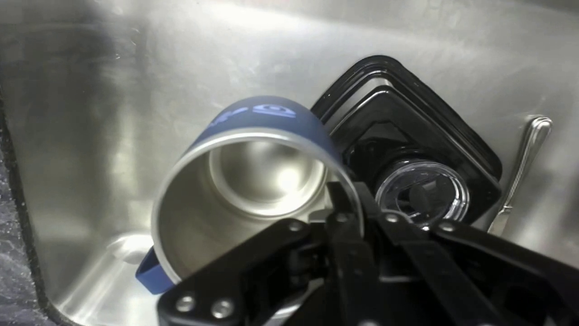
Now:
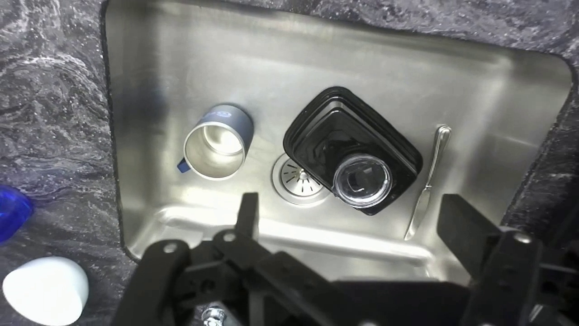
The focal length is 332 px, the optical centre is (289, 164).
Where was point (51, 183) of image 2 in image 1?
out of view
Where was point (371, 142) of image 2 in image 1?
[434, 142]
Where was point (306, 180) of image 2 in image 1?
hidden
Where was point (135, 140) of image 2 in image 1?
[62, 139]
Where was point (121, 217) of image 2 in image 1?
[35, 262]
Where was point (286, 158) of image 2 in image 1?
hidden
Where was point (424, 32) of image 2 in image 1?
out of view
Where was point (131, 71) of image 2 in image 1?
[43, 20]
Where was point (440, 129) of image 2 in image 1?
[535, 123]
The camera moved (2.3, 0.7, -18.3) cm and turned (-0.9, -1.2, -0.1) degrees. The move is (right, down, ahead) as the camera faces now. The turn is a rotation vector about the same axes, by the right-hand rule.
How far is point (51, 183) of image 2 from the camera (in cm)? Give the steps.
Same point in image 1: out of view, so can't triangulate
Depth ≈ 47.5 cm
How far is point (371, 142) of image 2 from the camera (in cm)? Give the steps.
Same point in image 1: (434, 142)
Lens distortion: small
Corrected for the turn = (434, 142) rotated by (0.9, 1.2, 0.1) degrees = (443, 137)
Parallax in x = 443 - 371 = 72 px
Pixels from centre = 443 - 289 = 154 px
Depth = (focal length × move right - pixels from centre × move ahead) / parallax = (332 × 2.3 - 154 × (-18.3)) / 72 = (763.6 - (-2818.2)) / 72 = 3581.8 / 72 = 49.7 cm
